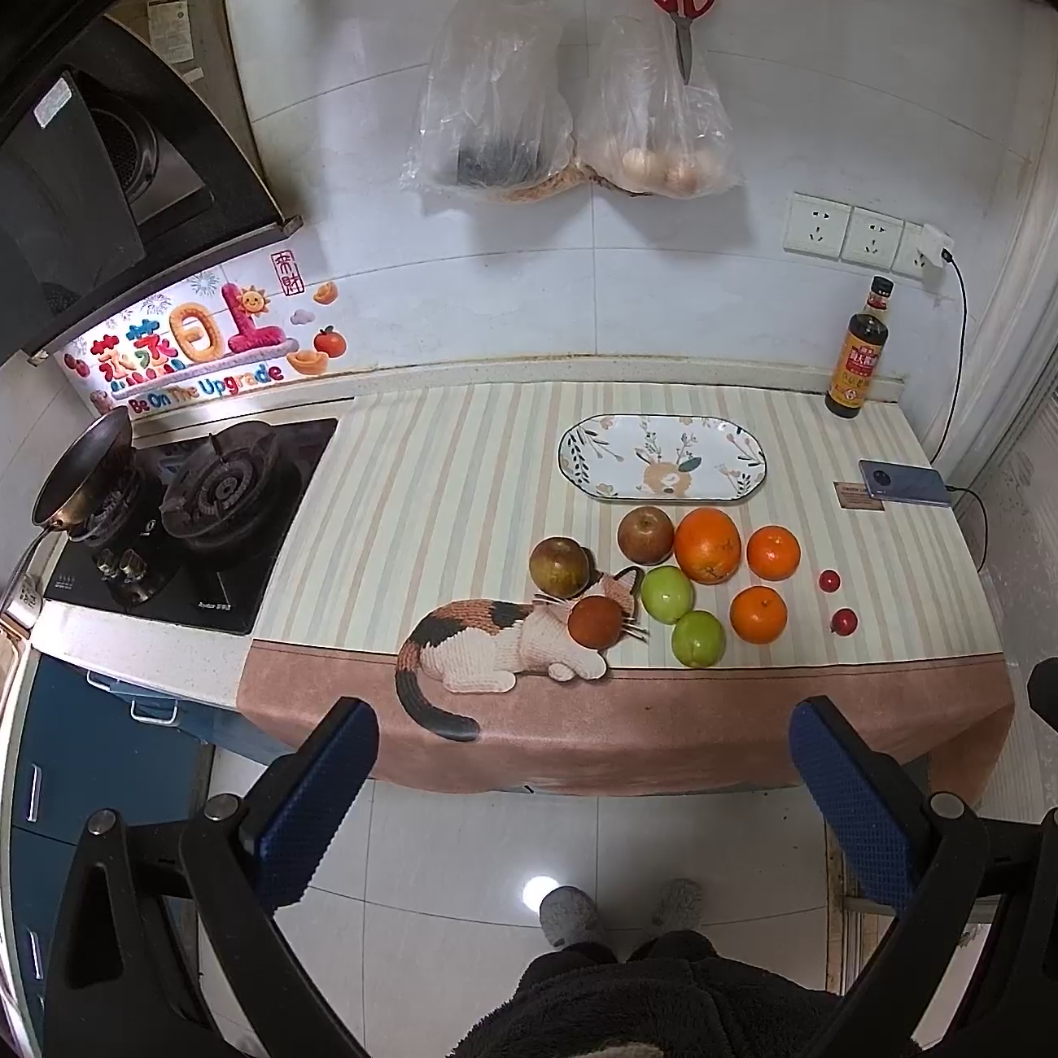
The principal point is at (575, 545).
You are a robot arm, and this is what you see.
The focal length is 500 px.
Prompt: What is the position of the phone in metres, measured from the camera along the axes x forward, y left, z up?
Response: (0.640, -0.474, 0.105)

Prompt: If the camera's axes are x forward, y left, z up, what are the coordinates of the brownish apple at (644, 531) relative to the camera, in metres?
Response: (0.543, -0.067, 0.024)

